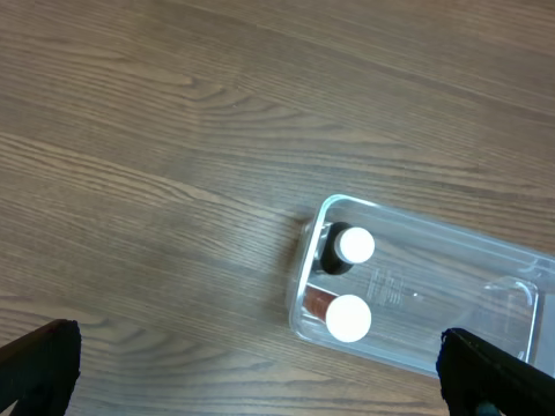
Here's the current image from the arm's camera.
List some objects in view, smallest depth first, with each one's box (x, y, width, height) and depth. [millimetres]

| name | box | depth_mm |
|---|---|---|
| bottle with white cap | [304, 285, 68, 58] | 279 |
| bottle with white cap | [319, 222, 56, 53] | 314 |

